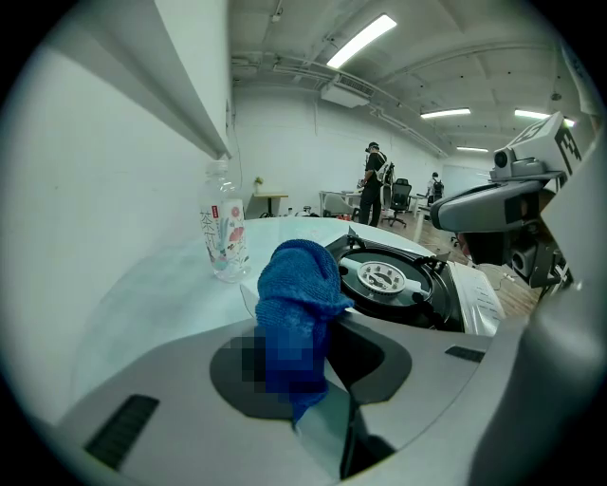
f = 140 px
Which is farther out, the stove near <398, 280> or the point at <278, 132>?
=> The point at <278, 132>
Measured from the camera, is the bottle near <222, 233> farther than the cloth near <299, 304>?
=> Yes
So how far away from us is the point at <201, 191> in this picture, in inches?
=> Around 8.4 inches
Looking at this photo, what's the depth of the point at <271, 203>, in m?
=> Around 2.873 metres
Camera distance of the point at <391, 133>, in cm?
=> Around 320.7 centimetres
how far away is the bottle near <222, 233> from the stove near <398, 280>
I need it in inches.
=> Around 11.3 inches
